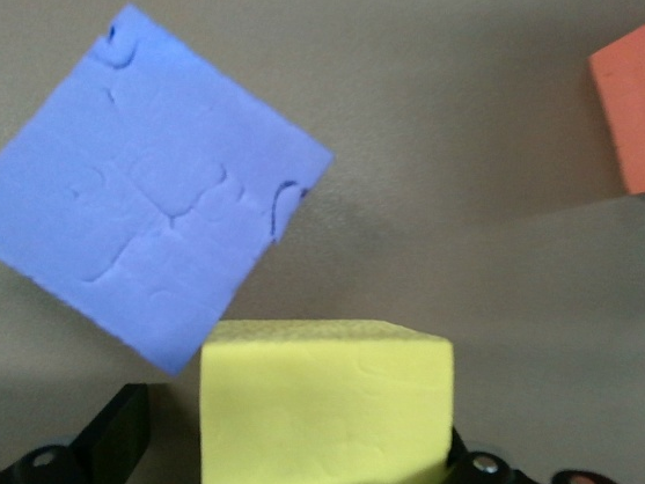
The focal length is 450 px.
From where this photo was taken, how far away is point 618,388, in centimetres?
18.2 cm.
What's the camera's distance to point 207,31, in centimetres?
16.2 cm.
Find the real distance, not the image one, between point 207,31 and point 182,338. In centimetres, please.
11.9 cm.
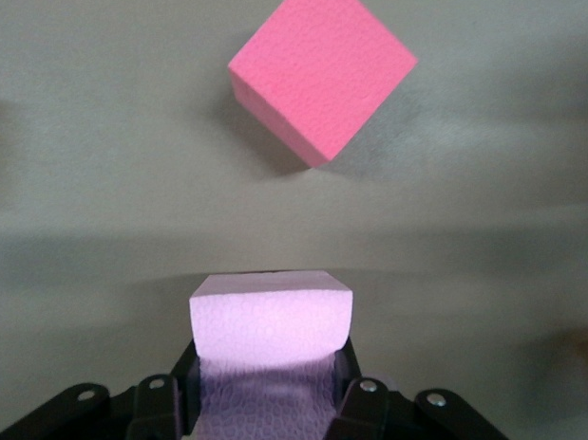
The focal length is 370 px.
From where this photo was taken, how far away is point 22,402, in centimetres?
21.3 cm.
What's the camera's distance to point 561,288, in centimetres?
24.5 cm.
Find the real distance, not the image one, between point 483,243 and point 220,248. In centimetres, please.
16.7 cm.
